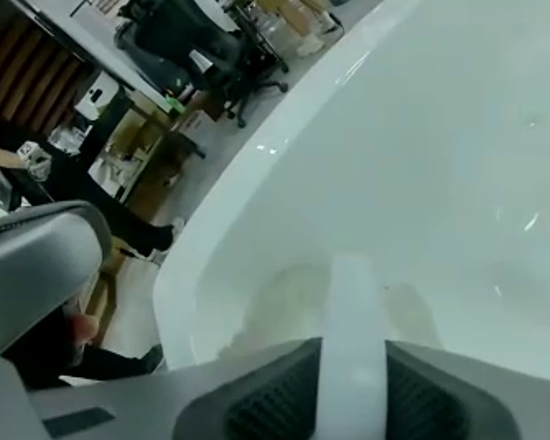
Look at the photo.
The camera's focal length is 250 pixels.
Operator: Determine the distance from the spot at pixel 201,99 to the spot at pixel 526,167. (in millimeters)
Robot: 2500 millimeters
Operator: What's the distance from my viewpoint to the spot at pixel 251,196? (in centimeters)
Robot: 19.7 centimeters
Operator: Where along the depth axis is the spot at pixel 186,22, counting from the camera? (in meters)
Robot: 1.293 meters
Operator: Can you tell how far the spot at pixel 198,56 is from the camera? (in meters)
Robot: 1.490 meters
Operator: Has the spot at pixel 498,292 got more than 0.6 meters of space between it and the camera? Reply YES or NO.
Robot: NO
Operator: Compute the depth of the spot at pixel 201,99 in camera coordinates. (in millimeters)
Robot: 2284 millimeters
